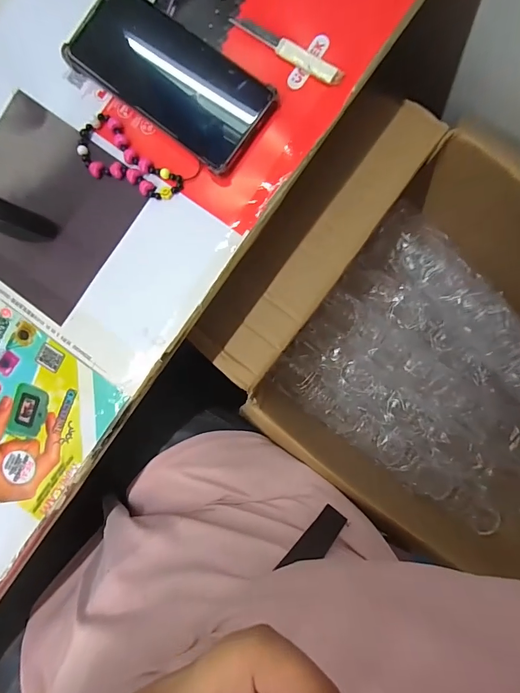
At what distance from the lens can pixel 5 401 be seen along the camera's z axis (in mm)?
317

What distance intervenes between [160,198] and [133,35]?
136 millimetres

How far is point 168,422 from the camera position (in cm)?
48.0

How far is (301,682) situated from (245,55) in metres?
0.387

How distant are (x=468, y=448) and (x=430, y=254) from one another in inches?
13.19

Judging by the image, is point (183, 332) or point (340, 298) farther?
point (340, 298)

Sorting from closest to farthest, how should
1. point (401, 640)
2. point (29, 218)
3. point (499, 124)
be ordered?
point (401, 640) < point (29, 218) < point (499, 124)

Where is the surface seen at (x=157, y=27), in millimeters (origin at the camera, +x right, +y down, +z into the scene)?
(-83, -260, 303)

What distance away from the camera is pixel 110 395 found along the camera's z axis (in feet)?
1.020

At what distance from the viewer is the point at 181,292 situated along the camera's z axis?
0.302 m

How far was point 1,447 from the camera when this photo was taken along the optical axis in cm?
31.5

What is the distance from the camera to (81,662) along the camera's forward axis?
0.325m

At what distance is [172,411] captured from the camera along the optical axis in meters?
0.482

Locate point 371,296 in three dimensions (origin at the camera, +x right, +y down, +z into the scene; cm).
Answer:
(19.6, -8.7, 65.2)

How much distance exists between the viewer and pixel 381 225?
0.582 meters

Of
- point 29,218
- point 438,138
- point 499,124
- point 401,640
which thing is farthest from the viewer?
point 499,124

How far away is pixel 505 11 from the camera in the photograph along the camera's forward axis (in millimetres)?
425

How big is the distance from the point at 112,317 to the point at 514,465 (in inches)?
27.54

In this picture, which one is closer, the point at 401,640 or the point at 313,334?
the point at 401,640

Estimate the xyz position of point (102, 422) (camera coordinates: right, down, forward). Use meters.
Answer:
(-0.131, 0.063, 0.310)

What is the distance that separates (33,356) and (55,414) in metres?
0.053

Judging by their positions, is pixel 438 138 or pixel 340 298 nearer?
pixel 438 138

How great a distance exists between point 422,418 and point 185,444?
41.3 cm
